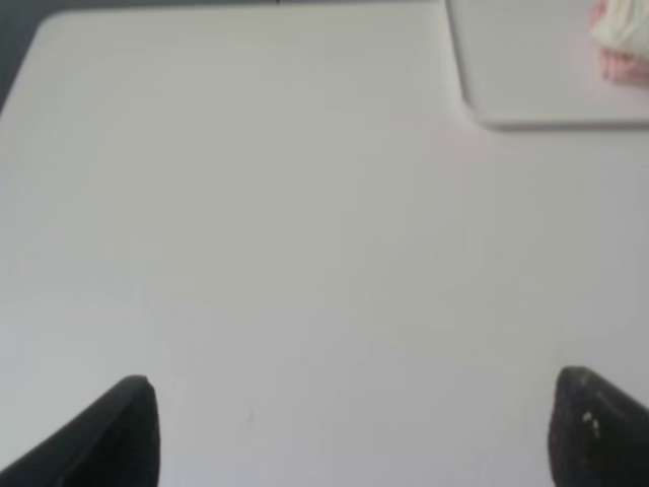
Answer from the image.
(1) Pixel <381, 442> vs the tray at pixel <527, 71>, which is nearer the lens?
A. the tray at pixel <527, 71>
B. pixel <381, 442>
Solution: B
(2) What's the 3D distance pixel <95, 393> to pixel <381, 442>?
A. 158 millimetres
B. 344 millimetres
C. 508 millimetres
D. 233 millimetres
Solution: A
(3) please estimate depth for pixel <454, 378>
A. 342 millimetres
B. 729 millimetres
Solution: A
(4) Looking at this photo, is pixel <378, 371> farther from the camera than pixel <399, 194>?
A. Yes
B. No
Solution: B
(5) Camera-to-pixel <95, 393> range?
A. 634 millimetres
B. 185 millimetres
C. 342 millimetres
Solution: C
